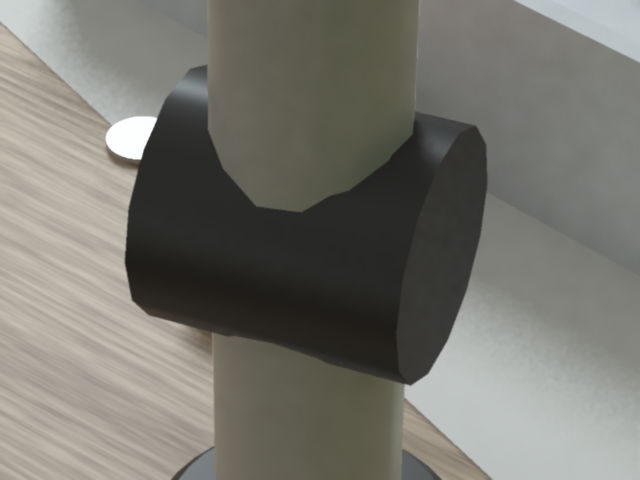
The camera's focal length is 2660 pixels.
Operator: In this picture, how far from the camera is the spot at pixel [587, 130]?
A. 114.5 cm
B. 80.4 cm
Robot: B.
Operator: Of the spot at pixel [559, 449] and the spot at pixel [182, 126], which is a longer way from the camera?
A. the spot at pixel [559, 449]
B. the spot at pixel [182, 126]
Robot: A.
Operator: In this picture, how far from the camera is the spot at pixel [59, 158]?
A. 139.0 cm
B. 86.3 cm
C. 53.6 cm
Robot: B.
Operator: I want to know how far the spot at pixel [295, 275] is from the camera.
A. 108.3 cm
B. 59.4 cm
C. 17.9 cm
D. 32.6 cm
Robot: B.
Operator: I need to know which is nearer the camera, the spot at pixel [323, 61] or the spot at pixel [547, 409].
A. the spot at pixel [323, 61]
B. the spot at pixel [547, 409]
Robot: A.
